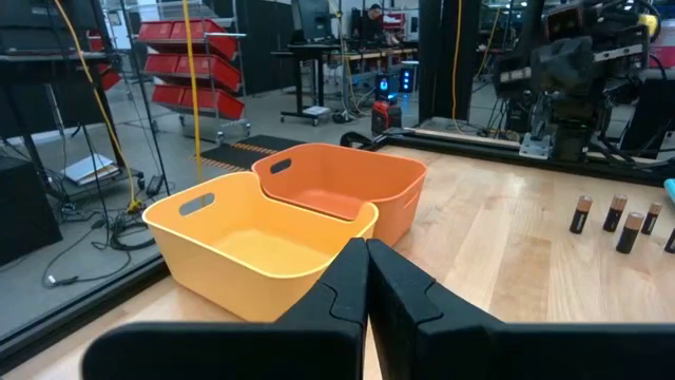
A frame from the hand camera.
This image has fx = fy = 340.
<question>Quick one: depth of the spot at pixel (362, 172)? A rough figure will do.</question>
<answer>0.5 meters.</answer>
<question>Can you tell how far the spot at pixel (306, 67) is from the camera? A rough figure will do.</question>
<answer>5.0 meters.</answer>
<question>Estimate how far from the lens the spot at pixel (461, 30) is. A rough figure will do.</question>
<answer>3.7 meters.</answer>
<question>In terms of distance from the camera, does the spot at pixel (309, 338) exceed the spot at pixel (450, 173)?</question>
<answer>No.</answer>
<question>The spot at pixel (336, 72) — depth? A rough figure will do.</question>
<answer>4.8 meters.</answer>
